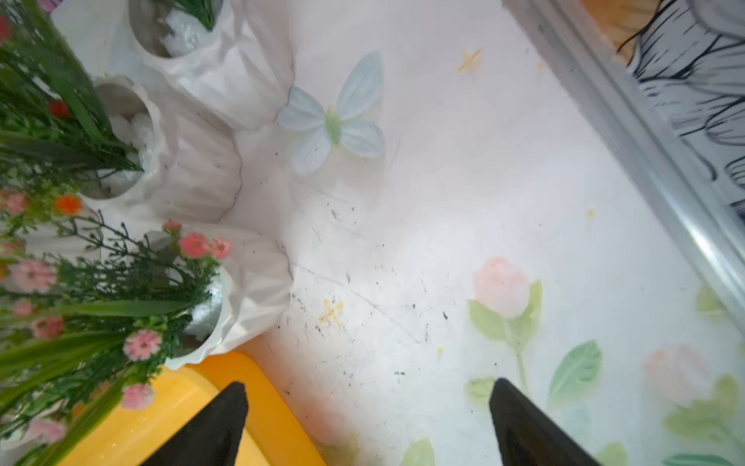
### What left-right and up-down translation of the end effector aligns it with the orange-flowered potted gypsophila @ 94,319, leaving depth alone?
left 129 mm / up 2 mm

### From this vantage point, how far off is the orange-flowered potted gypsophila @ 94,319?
123 mm

